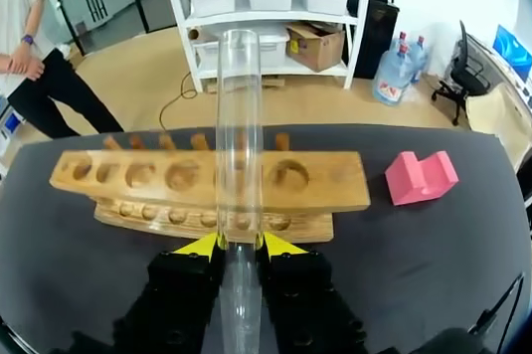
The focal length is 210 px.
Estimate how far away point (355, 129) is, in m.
0.237
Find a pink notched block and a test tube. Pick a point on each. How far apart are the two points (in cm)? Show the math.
Pink notched block: pixel (416, 180), depth ≈ 14.8 cm
Test tube: pixel (239, 130), depth ≈ 9.6 cm
Gap across the image ≈ 16.4 cm
Depth gap = 14.8 − 9.6 = 5.2 cm
Straight-line distance = √(gap across the image² + depth gap²) = √(16.4² + 5.2²) = 17.2 cm
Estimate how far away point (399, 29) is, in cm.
128.4
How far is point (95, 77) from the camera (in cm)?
205.1
